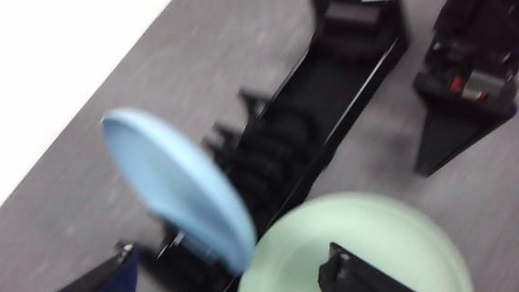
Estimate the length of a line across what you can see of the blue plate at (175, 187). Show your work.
True span ≈ 18.4 cm
Edges: (107, 112), (251, 256)
Span in the image = √((251 − 107)² + (256 − 112)²) = 204 px
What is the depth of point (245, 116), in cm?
57.3
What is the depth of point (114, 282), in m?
0.107
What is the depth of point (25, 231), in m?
0.674
